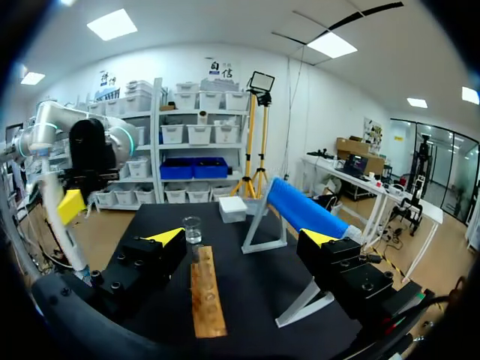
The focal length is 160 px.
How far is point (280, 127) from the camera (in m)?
2.547
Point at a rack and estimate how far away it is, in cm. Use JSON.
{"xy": [206, 294], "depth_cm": 24.8}
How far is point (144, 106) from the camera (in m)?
1.606
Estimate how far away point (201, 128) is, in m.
1.678
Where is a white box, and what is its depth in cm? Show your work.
Pixel: (233, 208)
Edge pixels: (219, 210), (246, 208)
Size in the image = √((246 - 219)² + (210 - 208)²) = 27 px
Real size ≈ 11.9 cm
Distance from the camera = focal length × real size / size in the image = 160 × 11.9 / 27 = 70.5 cm
